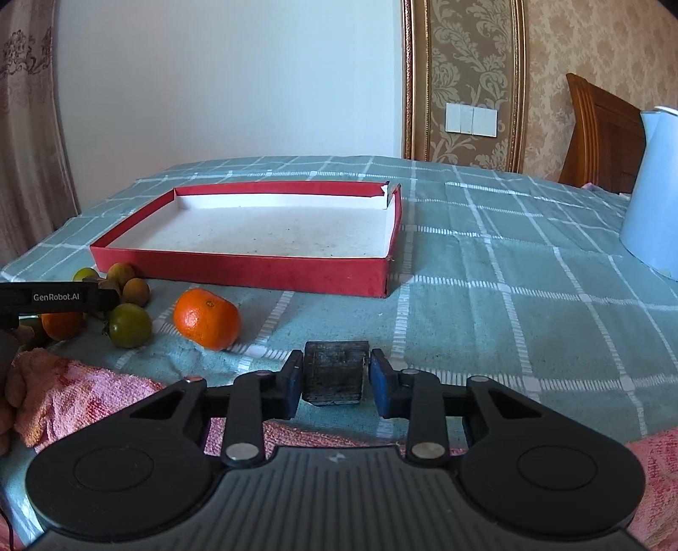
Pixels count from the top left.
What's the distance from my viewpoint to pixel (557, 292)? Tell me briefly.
In camera coordinates, pixel (557, 292) has a depth of 9.6 in.

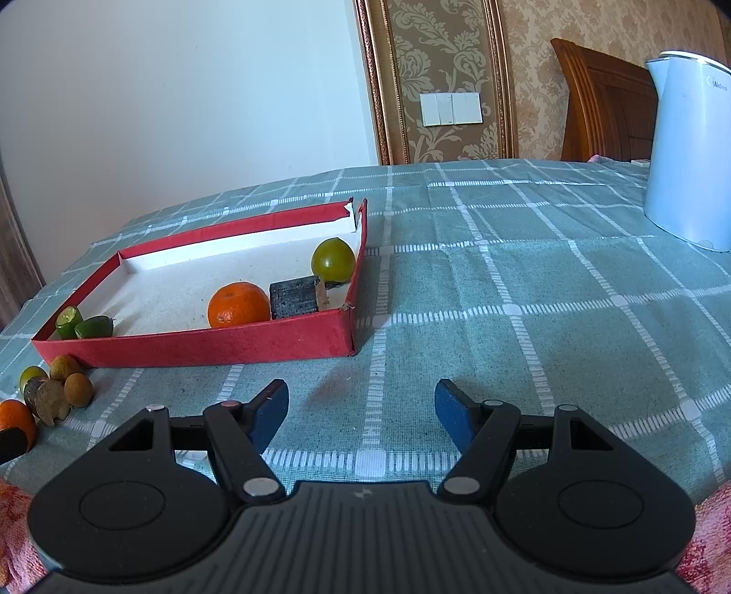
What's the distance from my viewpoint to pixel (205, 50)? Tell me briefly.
In camera coordinates, pixel (205, 50) has a depth of 25.6 in.

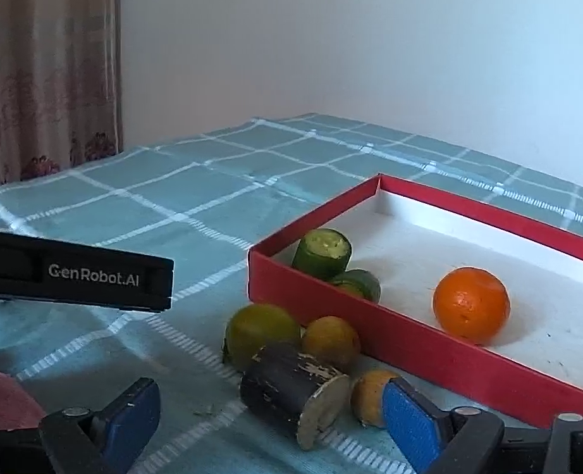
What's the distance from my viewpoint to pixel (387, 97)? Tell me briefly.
In camera coordinates, pixel (387, 97) has a depth of 36.3 in.

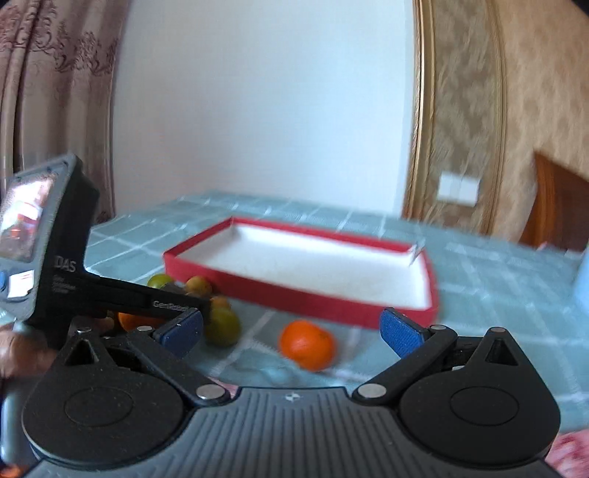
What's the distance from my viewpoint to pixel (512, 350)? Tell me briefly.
In camera coordinates, pixel (512, 350) has a depth of 2.5 in.

